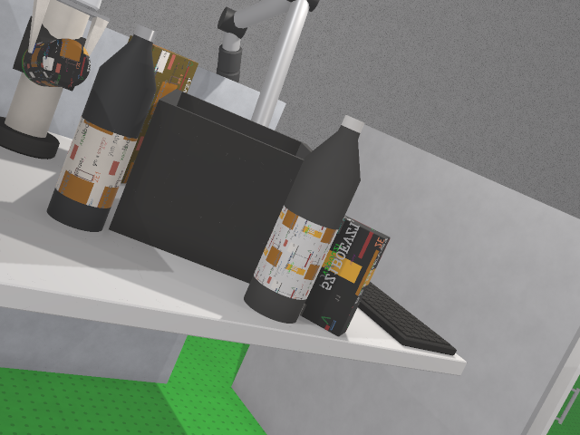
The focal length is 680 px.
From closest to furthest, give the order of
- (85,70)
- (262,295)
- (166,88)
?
1. (85,70)
2. (262,295)
3. (166,88)

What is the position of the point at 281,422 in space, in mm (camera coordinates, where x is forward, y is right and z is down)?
(1952, -25, 594)

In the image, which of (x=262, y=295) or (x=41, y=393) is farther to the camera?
(x=41, y=393)

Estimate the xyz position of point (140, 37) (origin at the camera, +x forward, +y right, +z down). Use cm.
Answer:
(97.2, -21.6, -26.0)

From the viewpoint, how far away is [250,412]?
207.4cm

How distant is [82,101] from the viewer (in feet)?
5.21

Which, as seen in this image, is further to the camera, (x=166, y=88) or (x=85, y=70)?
(x=166, y=88)

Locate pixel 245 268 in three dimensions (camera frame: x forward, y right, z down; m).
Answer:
(1.096, -0.073, 0.083)

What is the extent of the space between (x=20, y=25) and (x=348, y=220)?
0.91 meters

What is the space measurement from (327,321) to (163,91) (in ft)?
2.04

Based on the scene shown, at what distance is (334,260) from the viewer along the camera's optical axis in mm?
1033

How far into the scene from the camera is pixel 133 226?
3.485 ft

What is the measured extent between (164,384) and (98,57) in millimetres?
983

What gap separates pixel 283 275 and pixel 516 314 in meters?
0.69

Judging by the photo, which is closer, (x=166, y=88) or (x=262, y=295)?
(x=262, y=295)

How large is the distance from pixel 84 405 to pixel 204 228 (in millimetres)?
897

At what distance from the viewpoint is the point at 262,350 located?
210.1cm

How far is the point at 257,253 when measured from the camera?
3.583ft

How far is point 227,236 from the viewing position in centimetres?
108.1

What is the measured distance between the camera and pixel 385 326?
3.851ft

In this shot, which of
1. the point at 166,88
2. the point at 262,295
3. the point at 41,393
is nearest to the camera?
the point at 262,295

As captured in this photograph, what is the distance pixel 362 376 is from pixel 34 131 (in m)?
1.00

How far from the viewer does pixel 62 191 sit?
39.02 inches
